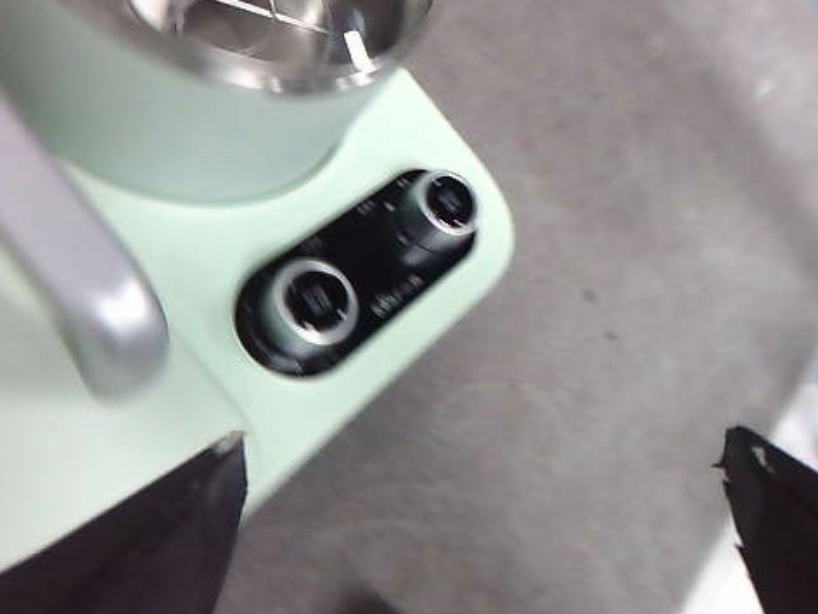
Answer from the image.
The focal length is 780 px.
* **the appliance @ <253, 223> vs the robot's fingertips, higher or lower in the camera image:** higher
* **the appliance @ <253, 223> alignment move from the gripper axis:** left: 9.6 cm, down: 2.5 cm
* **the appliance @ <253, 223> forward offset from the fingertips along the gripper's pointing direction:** 20.2 cm
